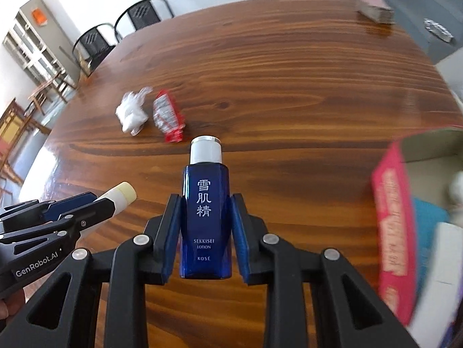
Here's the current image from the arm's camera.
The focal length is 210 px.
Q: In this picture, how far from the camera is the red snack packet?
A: About 281 mm.
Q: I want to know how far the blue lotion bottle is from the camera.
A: About 108 mm.
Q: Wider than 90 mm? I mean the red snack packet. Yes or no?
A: No.
